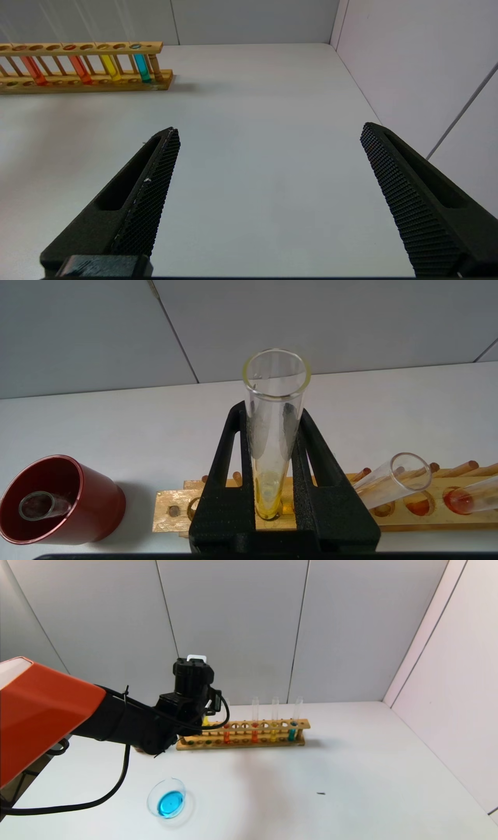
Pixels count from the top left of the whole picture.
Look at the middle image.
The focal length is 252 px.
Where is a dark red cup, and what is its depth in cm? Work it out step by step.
Position in the image: (93, 502)
Edge pixels: (63, 455), (63, 544)
Apparent span = 544 - 455 = 89 px
Physical span ≈ 8.6 cm
Depth = focal length · physical span / apparent span = 252 · 8.6 / 89 = 24.4 cm
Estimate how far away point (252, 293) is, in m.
0.254
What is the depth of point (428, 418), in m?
0.324
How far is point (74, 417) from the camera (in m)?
0.401
